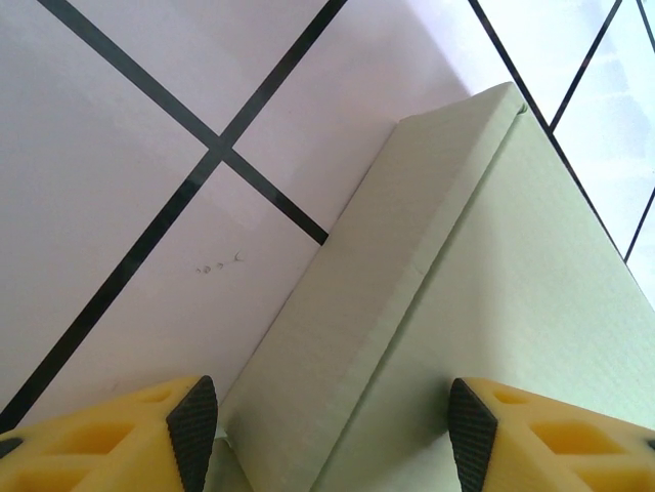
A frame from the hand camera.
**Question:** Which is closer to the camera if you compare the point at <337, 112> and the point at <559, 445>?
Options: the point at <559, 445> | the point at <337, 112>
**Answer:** the point at <559, 445>

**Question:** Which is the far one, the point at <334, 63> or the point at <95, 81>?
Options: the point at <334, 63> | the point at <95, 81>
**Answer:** the point at <334, 63>

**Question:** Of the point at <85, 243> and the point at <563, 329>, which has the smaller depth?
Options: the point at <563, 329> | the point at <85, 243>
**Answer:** the point at <85, 243>

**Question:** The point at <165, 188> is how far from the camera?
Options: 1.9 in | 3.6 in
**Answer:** 3.6 in

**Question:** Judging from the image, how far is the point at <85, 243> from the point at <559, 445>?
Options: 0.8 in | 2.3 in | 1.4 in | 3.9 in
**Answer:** 3.9 in

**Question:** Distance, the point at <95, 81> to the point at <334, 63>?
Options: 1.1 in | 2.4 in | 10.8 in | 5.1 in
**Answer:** 2.4 in

